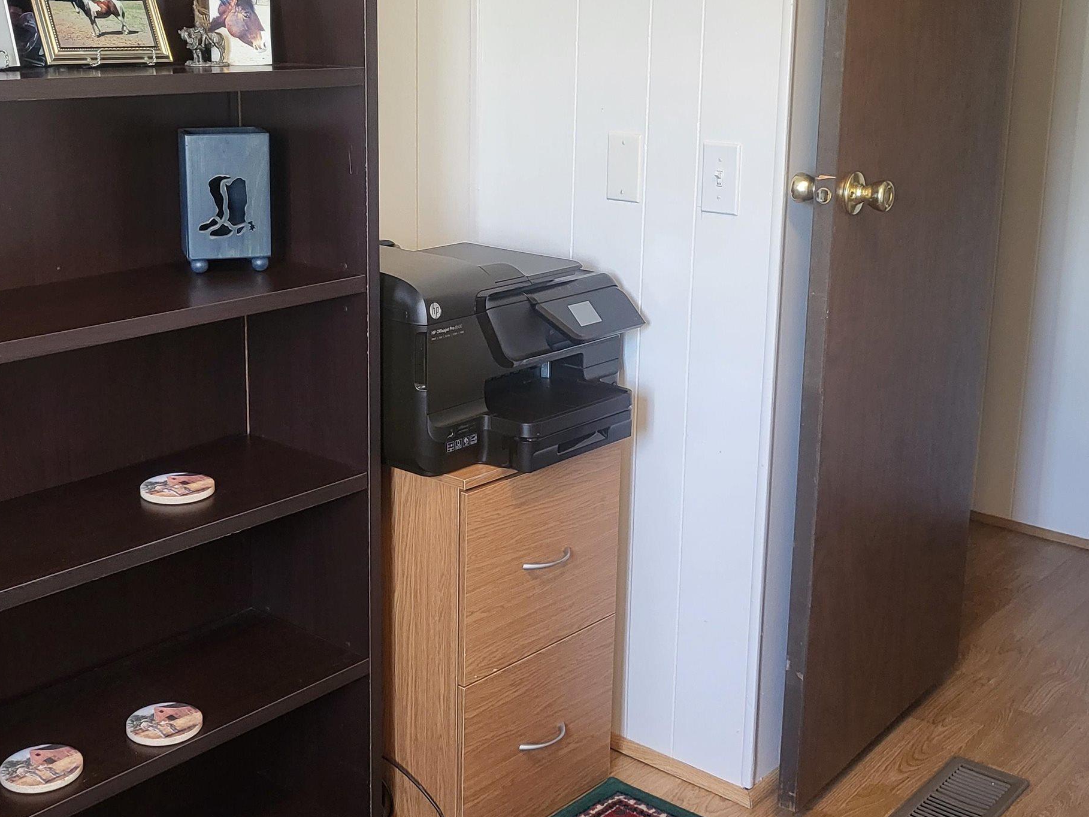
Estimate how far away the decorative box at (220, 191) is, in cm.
205.1
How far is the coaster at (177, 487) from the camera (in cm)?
197.6
